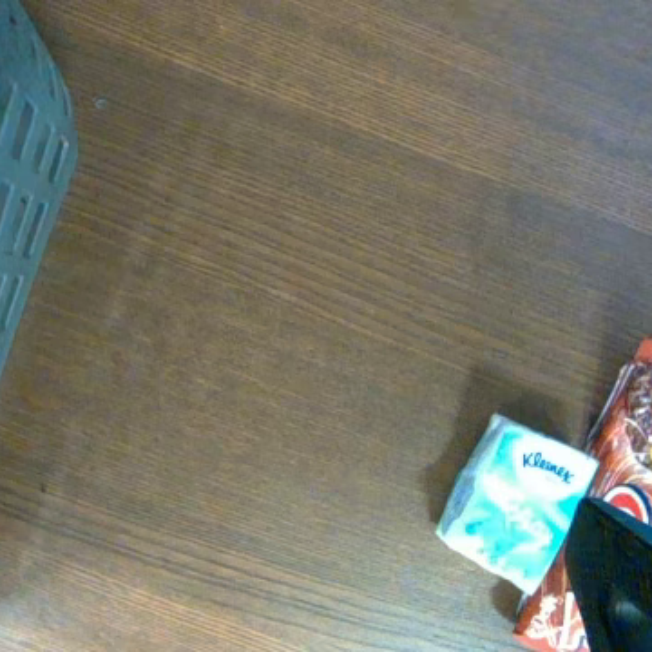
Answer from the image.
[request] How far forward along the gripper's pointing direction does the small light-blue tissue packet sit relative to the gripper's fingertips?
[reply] 161 millimeters
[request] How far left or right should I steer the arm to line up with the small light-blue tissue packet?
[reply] right: 122 millimeters
